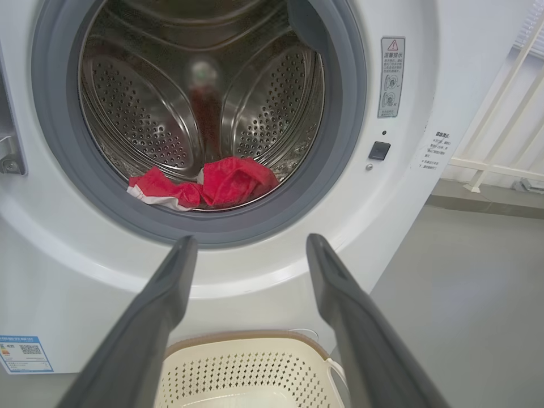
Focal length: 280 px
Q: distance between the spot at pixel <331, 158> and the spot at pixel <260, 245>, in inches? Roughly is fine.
About 6 inches.
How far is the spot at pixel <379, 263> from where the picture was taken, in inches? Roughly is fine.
About 17 inches.
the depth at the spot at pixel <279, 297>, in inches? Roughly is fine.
About 17 inches.
